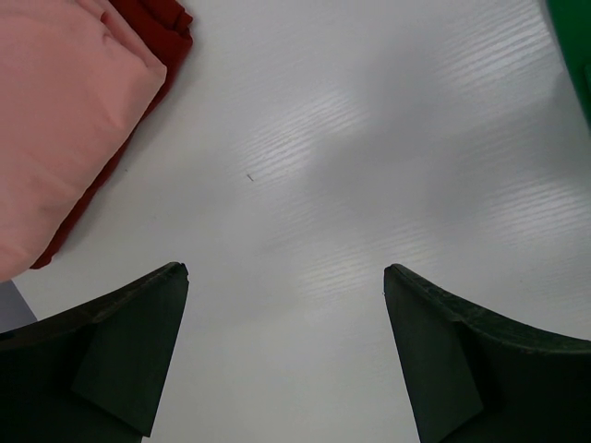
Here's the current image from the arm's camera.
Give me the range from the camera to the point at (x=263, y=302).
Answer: ~12.3 in
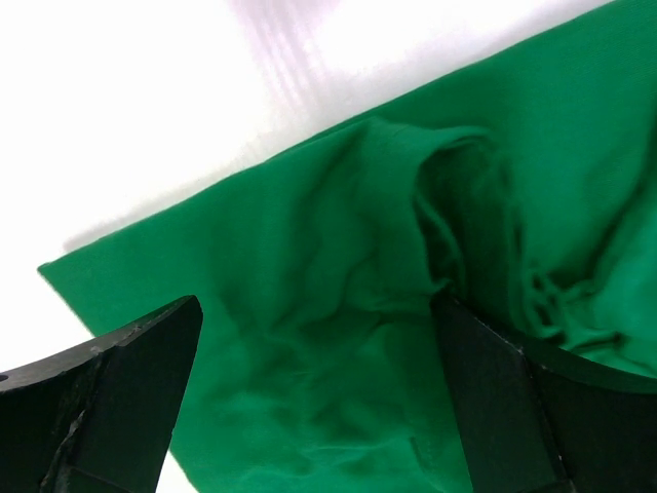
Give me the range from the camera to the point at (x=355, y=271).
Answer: ~5.5 in
